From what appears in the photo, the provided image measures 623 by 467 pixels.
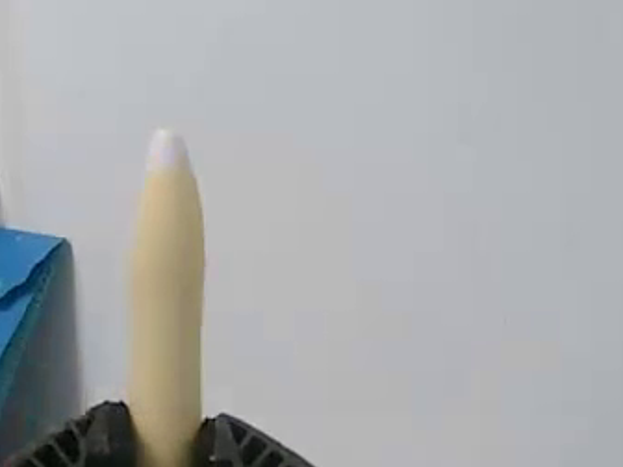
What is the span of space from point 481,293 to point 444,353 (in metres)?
0.04

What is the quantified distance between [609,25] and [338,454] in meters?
0.28

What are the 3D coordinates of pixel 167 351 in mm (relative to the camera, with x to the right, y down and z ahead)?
(-21, 18, 123)

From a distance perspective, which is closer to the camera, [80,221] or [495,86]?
[495,86]

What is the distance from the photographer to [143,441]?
124 millimetres

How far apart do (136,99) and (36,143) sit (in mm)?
98

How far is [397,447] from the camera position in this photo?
0.48 m

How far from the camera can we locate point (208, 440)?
12.1 cm

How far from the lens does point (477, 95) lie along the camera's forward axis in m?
0.43

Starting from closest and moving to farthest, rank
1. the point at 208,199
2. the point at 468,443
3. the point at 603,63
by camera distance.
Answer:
the point at 603,63
the point at 468,443
the point at 208,199

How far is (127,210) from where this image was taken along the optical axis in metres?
0.55

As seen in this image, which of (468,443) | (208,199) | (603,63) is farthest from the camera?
(208,199)

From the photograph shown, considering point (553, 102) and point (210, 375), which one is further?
point (210, 375)

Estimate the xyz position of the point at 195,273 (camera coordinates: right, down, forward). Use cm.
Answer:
(-1.7, 0.6, 12.4)

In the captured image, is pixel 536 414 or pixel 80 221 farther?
pixel 80 221

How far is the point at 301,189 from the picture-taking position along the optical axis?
0.49 metres

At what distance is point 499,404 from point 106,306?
0.28 m

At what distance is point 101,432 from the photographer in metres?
0.11

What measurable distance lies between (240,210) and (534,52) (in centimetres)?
19.0

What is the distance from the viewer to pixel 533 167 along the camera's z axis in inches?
16.77

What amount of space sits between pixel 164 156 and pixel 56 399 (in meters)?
0.54

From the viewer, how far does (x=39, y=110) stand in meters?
0.58

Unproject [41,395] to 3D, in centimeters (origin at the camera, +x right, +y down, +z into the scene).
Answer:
(-20.8, 12.6, 62.6)
